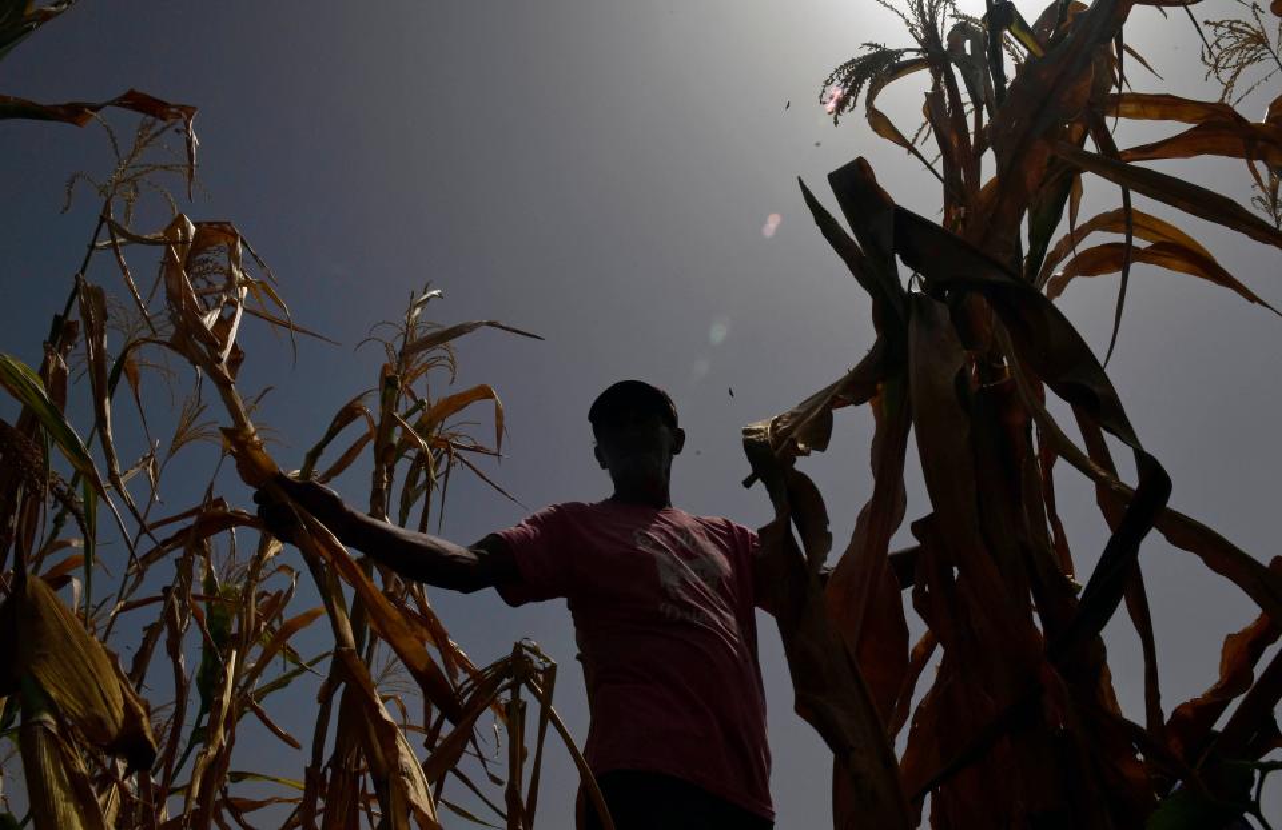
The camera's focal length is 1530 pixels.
Q: The pink t-shirt — depth? Use metres. A rough figure will do.
A: Looks like 3.0 meters.
Q: The baseball cap — depth? Use metres. A rough figure will do.
A: Looks like 3.5 meters.
Q: The surface at (x=616, y=625) — depth? Use metres. A rough figure will do.
A: Looks like 3.0 meters.
Q: The surface at (x=638, y=598) — depth? Use metres. A rough figure will do.
A: Looks like 3.0 meters.
Q: The surface at (x=572, y=561) — depth? Use metres. A rough figure will do.
A: Looks like 3.1 meters.
Q: The surface at (x=994, y=223) — depth? Use metres. A rough figure will do.
A: Looks like 2.8 meters.
